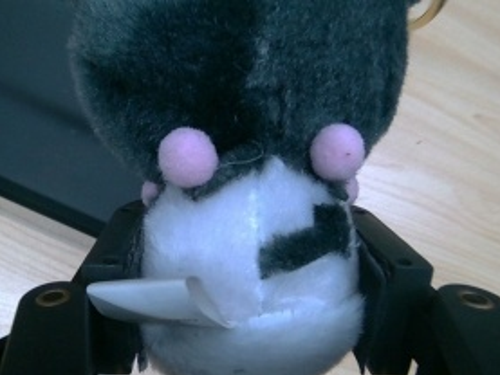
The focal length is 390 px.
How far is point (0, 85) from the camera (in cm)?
26.8
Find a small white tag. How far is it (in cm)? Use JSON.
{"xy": [139, 301], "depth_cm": 7.2}
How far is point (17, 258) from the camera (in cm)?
26.4
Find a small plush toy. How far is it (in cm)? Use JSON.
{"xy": [237, 91], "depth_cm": 7.0}
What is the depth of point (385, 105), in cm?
7.7
